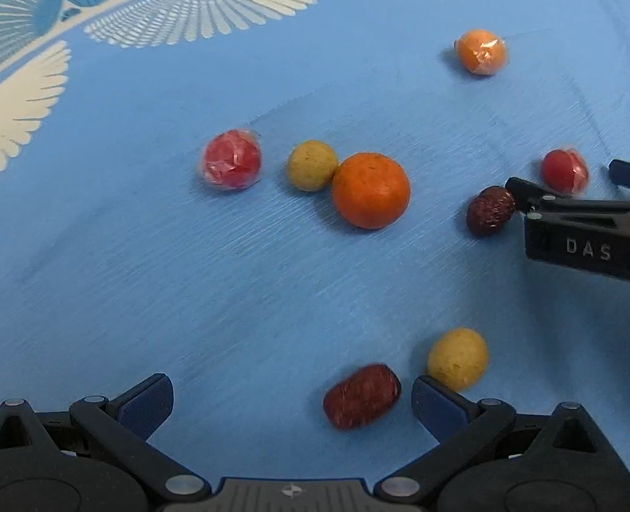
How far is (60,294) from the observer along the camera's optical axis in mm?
165

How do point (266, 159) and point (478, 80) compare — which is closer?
point (266, 159)

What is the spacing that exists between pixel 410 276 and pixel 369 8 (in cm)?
26.0

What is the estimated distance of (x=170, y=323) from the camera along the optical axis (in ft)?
0.52

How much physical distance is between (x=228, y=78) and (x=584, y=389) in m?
0.29

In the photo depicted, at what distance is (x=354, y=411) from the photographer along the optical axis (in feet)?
0.43

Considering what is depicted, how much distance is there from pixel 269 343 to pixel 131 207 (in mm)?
111

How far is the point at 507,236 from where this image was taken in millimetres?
178

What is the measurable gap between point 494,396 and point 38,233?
26.8 centimetres

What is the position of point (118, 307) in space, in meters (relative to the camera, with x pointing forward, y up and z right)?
(0.162, -0.024, -0.097)

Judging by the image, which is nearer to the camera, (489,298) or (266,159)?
(489,298)

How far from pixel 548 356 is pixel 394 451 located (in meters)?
0.09

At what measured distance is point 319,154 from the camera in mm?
176

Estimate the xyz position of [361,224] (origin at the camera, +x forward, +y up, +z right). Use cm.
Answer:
(17.1, 1.5, 2.2)

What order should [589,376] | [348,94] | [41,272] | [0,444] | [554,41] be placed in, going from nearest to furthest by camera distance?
[0,444] → [589,376] → [41,272] → [348,94] → [554,41]

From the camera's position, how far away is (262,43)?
25.0 centimetres

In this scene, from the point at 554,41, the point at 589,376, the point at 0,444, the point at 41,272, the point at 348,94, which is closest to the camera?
the point at 0,444

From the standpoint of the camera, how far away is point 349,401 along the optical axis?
0.434 feet

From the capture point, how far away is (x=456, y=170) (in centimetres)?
19.6

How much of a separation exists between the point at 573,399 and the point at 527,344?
41mm

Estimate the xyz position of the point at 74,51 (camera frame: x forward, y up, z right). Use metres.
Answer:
(0.262, 0.209, -0.230)

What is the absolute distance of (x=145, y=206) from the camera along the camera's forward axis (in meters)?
0.19
